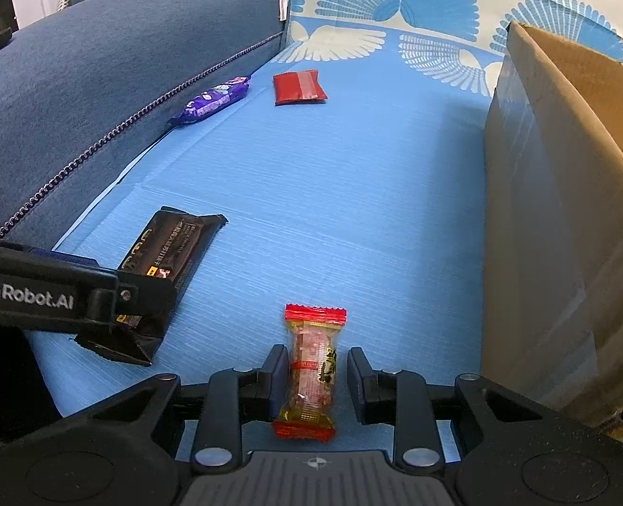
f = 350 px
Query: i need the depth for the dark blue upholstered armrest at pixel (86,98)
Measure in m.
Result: Around 0.236m.
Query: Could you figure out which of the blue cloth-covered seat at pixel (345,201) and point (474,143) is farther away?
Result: Point (474,143).
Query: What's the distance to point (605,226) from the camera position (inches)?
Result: Around 2.8in.
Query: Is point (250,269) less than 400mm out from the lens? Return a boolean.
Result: True
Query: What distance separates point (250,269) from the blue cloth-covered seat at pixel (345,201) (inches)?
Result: Around 3.4in.
